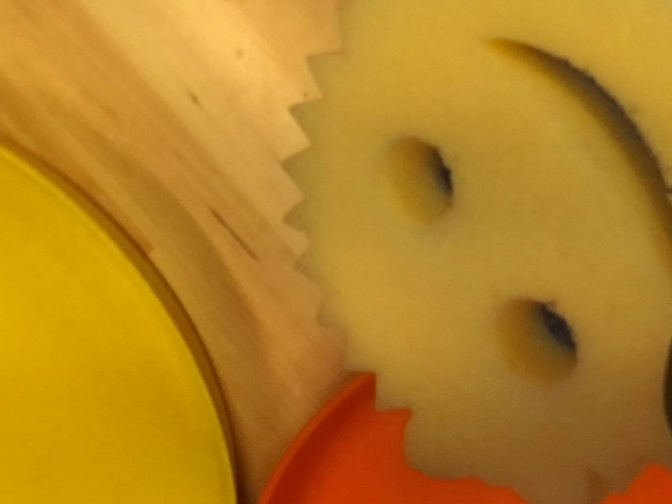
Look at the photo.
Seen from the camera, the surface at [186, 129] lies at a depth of 11.3 inches.
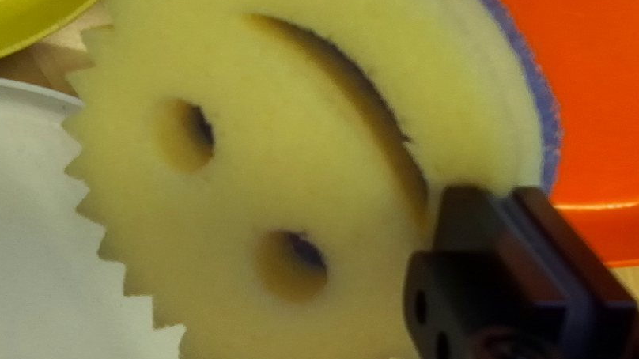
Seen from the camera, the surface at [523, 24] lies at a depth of 12.2 inches.
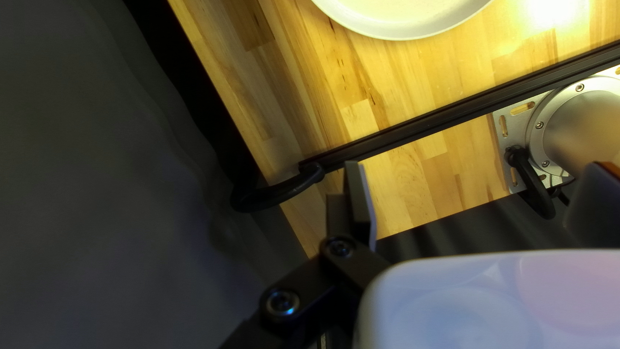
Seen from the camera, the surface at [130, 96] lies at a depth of 17.3 inches.
